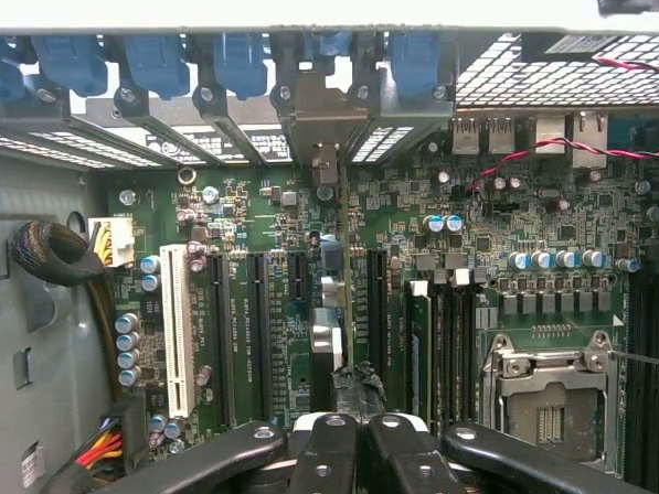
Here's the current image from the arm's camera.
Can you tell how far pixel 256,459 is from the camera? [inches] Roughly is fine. Its depth is about 3in.
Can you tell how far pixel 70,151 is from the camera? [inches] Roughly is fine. Its depth is about 6in.
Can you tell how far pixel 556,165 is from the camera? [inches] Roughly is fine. Its depth is about 9in.
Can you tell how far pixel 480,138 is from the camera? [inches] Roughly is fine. Its depth is about 8in.
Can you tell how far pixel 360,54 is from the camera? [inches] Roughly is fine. Its depth is about 4in.
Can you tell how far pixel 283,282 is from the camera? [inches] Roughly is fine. Its depth is about 9in.
